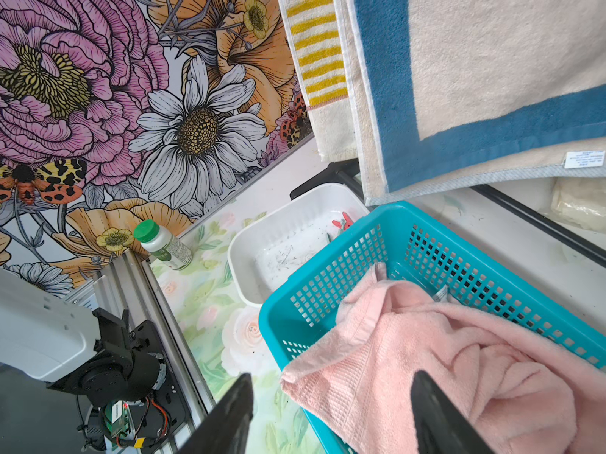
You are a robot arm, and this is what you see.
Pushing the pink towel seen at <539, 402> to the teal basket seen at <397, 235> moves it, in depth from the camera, farther
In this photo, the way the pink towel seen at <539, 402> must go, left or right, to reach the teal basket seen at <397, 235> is left.
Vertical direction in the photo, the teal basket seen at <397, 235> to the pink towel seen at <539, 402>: down.
